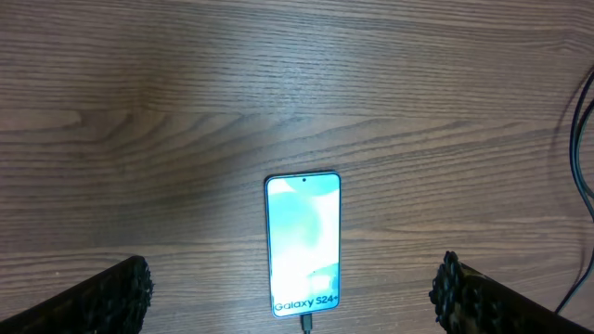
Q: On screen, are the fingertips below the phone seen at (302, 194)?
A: yes
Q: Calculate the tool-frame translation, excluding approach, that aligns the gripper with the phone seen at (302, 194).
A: right by 0.2 inches / down by 3.2 inches
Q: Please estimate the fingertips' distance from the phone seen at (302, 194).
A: 7.8 inches
